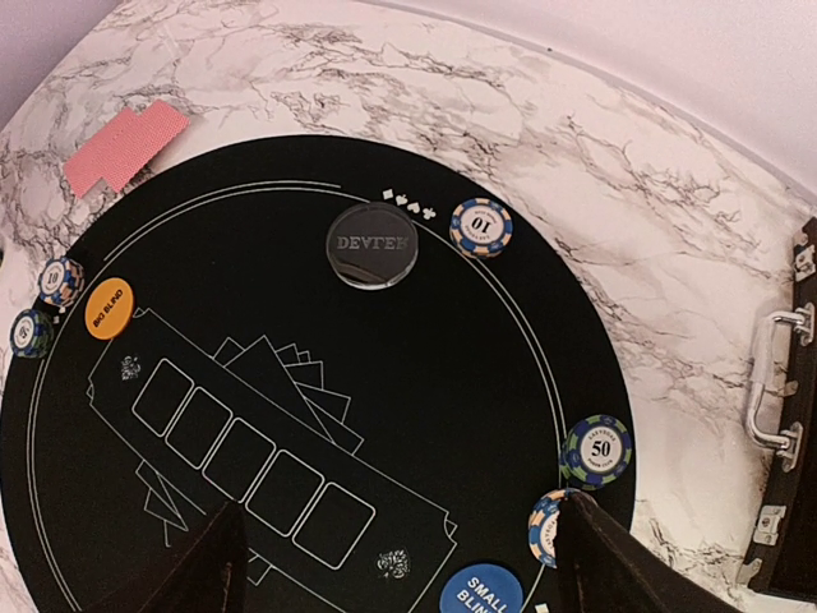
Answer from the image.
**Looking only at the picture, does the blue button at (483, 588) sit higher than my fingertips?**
No

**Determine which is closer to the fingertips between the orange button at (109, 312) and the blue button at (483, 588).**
The blue button

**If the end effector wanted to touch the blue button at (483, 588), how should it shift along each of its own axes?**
Right by 0.048 m, down by 0.152 m, forward by 0.059 m

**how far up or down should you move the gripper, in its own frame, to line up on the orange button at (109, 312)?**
Down by 0.042 m

